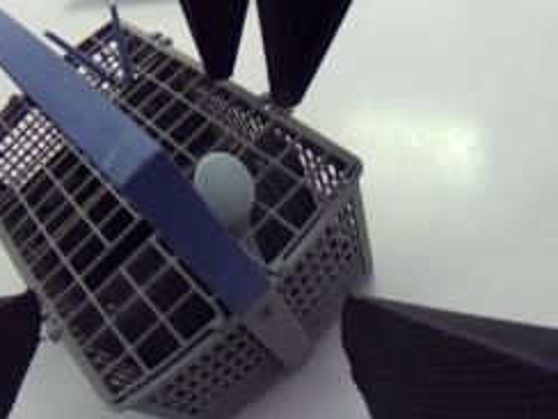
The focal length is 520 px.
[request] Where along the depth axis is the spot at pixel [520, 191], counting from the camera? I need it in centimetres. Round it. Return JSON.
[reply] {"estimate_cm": 32}
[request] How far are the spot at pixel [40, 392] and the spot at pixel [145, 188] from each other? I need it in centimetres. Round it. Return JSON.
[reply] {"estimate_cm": 27}
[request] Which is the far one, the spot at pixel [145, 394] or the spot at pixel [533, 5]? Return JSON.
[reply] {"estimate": "spot at pixel [533, 5]"}
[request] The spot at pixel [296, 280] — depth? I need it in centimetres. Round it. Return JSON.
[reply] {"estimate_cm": 23}
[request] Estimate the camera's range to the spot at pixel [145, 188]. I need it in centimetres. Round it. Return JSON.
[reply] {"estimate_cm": 14}
